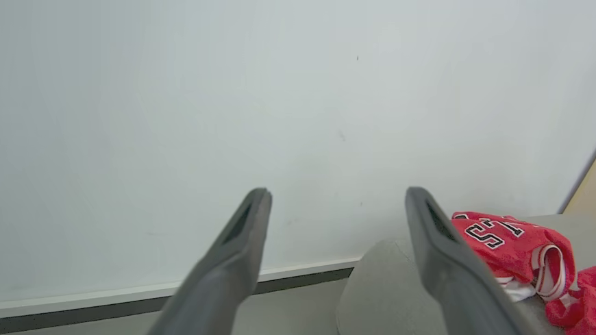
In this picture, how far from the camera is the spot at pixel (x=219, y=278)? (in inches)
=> 3.0 inches
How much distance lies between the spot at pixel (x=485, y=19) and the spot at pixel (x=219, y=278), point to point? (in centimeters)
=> 87.5 centimeters
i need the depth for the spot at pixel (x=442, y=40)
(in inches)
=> 27.9 inches
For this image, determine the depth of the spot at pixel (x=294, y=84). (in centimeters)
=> 61.7 centimeters
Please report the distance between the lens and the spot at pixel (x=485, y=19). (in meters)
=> 0.730 meters
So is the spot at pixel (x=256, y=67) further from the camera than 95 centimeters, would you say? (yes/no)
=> no
